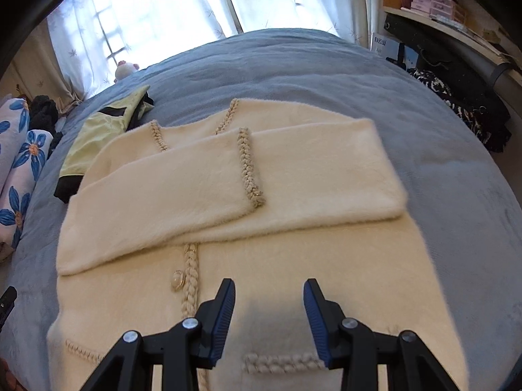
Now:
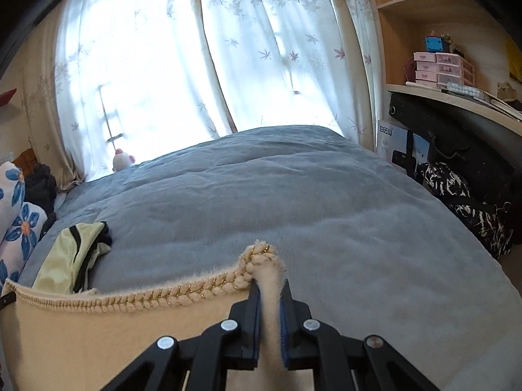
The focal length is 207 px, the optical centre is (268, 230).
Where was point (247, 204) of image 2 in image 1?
[279, 64]
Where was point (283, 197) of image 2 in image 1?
[305, 62]
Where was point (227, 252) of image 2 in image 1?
[274, 83]
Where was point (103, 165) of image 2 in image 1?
[104, 79]
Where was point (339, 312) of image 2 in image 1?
[363, 108]
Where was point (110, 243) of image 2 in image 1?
[152, 103]
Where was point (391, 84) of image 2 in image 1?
[387, 6]
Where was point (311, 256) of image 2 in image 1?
[336, 86]
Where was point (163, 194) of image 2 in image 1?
[196, 67]
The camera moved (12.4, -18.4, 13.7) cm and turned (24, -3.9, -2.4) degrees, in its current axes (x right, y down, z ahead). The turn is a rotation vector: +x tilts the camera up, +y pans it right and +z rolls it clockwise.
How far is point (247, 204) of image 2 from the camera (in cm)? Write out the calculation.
Same point in image 1: (279, 64)
Lens distortion: too large to triangulate
Estimated depth ≈ 44.3 cm
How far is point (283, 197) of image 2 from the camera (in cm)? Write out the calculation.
Same point in image 1: (305, 62)
Lens distortion: too large to triangulate
Estimated depth ≈ 44.7 cm
